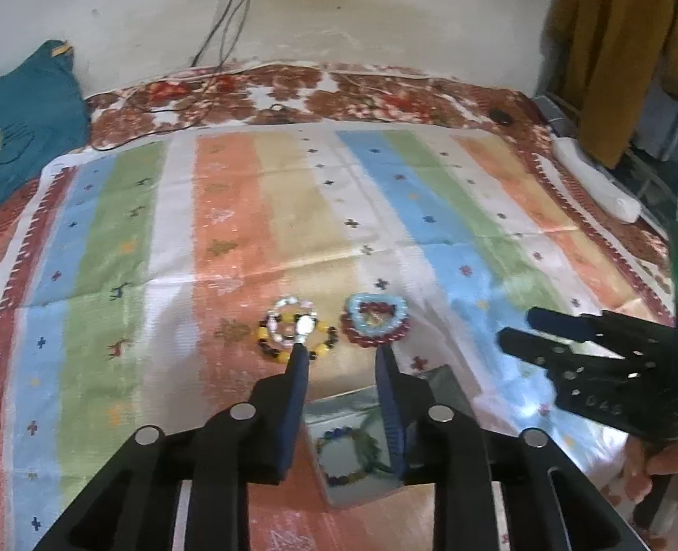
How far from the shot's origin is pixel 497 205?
0.597m

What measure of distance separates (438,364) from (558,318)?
0.554ft

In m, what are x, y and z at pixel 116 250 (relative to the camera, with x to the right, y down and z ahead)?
(-0.320, -0.036, 0.376)

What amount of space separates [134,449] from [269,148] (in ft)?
2.031

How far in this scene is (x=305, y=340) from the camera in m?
0.344

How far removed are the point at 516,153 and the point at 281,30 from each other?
797mm

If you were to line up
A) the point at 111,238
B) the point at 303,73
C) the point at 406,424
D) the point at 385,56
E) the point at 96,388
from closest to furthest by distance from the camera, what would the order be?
1. the point at 406,424
2. the point at 96,388
3. the point at 111,238
4. the point at 303,73
5. the point at 385,56

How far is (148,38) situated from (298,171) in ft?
2.327

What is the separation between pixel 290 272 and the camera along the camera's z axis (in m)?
0.401

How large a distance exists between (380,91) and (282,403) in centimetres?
96.3

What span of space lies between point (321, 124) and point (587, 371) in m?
0.741

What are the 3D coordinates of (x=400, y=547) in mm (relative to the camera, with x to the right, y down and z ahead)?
(54, 241, 201)

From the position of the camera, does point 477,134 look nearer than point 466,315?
No

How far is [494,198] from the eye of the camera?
0.615 metres

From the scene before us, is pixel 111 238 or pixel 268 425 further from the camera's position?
pixel 111 238

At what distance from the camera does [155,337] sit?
309 mm

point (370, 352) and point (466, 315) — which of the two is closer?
point (370, 352)

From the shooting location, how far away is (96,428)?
8.84 inches

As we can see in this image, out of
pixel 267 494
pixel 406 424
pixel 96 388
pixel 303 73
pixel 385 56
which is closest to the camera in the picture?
pixel 406 424

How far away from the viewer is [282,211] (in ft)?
1.565

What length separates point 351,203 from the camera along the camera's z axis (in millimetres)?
508

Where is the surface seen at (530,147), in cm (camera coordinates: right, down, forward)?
(62.6, -42.1, 84.6)

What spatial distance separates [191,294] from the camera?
0.355 metres
